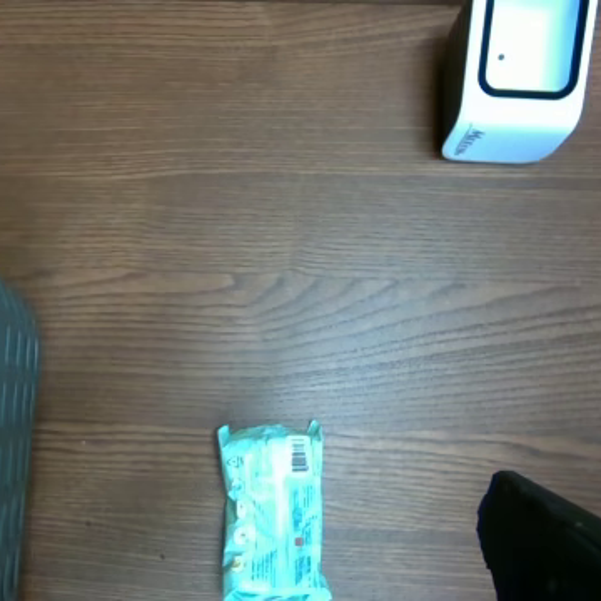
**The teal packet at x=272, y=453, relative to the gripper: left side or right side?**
Right.

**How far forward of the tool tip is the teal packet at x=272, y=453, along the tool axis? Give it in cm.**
23.5 centimeters.

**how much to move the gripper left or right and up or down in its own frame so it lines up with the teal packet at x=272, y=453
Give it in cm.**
Right by 3.8 centimeters and down by 19.9 centimeters.

